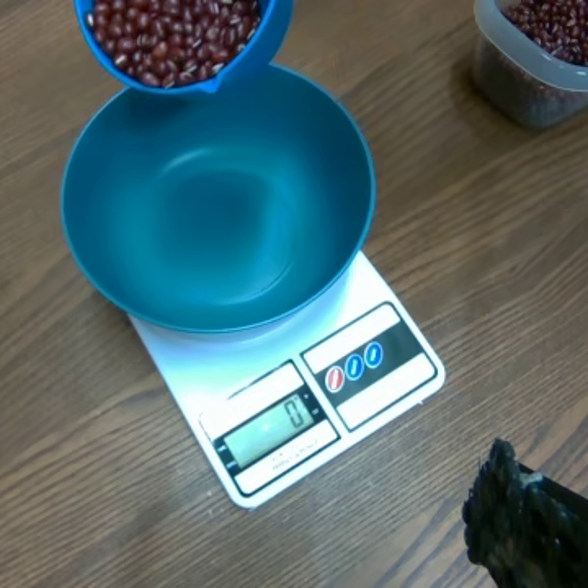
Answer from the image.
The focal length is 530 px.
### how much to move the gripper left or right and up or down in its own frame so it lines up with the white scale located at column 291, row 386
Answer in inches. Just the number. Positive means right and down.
[1.5, 4.7]

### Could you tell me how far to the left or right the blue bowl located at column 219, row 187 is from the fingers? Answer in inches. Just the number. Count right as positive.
-0.3

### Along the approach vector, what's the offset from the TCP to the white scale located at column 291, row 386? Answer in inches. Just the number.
7.7

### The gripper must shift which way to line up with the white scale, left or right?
right

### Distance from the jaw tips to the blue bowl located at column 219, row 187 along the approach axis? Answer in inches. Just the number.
10.9

